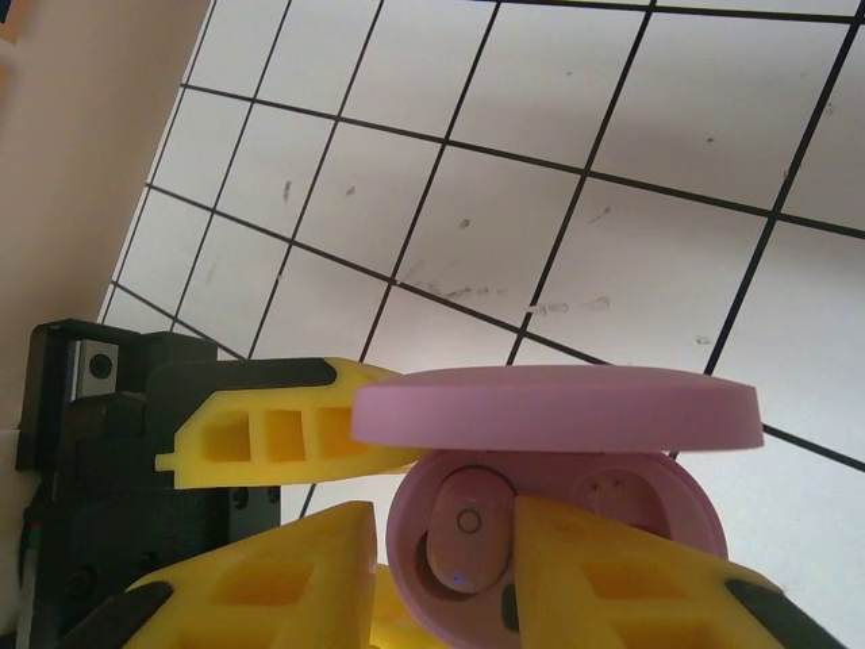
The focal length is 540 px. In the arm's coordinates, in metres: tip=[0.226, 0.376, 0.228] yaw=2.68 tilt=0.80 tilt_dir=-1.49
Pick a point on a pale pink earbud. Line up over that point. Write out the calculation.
Pale pink earbud: at (469, 537)
Spot straight below the gripper: (443, 527)
Error right in the picture ≈ 0.005 m
Error up in the picture ≈ -0.001 m
Picture right, in the arm's axes = (cos(yaw), sin(yaw)) = (cos(2.68), sin(2.68)) = (-0.895, 0.445)
Picture up, in the arm's axes = (-sin(yaw), cos(yaw)) = (-0.445, -0.895)
Move = error right · picture right + error up · picture up = 0.005 · (-0.895, 0.445) + (-0.001) · (-0.445, -0.895) = (-0.004, 0.003) m
New position = tip + move = (0.226, 0.376) + (-0.004, 0.003) = (0.222, 0.379) m
Distance to move = √((-0.004)² + 0.003²) = 0.005 m
Lined up to begin with (within 0.02 m)? 0.005 < 0.02, so yes
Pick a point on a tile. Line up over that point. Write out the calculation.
Tile: at (722, 91)
Spot straight below the gripper: (443, 527)
Error right in the picture ≈ 0.063 m
Error up in the picture ≈ 0.192 m
Picture right, in the arm's axes = (cos(yaw), sin(yaw)) = (cos(2.68), sin(2.68)) = (-0.895, 0.445)
Picture up, in the arm's axes = (-sin(yaw), cos(yaw)) = (-0.445, -0.895)
Move = error right · picture right + error up · picture up = 0.063 · (-0.895, 0.445) + 0.192 · (-0.445, -0.895) = (-0.142, -0.144) m
New position = tip + move = (0.226, 0.376) + (-0.142, -0.144) = (0.084, 0.232) m
Distance to move = √((-0.142)² + (-0.144)²) = 0.202 m
Lined up to begin with (within 0.02 m)? 0.202 ≥ 0.02, so no
